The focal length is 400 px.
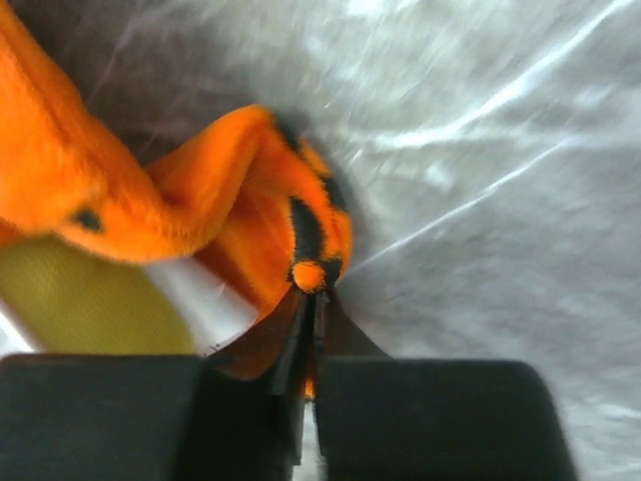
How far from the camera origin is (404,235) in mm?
129

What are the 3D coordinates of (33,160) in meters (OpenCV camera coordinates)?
(-0.059, -0.016, 0.078)

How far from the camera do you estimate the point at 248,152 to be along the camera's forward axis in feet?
0.364

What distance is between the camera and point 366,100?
0.112 meters

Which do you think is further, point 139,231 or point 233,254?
point 233,254

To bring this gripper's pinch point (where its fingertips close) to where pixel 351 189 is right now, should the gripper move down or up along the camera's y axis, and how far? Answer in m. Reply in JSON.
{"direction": "up", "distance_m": 0.034}

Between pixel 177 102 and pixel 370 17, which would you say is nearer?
pixel 370 17

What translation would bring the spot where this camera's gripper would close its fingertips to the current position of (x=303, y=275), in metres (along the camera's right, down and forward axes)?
(-0.003, -0.006, -0.019)

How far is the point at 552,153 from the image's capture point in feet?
0.337

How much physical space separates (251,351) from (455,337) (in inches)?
3.50

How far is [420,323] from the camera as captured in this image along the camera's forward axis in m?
0.145

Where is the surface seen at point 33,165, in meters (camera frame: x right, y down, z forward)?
(-0.060, -0.015, 0.079)

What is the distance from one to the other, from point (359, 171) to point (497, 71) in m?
0.046

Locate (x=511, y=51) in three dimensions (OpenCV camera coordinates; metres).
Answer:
(0.044, -0.045, 0.095)

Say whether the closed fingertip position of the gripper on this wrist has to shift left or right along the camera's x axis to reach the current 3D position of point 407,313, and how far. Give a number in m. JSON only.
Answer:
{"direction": "right", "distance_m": 0.034}

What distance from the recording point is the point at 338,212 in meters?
0.124

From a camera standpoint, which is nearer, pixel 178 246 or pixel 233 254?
pixel 178 246

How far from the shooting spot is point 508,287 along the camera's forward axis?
126 millimetres

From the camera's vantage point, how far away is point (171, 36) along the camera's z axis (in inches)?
4.75

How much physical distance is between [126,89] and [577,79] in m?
0.137

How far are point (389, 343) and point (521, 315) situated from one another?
0.050m

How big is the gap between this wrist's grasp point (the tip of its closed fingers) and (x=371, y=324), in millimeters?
27

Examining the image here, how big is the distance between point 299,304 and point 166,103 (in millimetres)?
83

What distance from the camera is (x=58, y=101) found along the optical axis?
0.079m
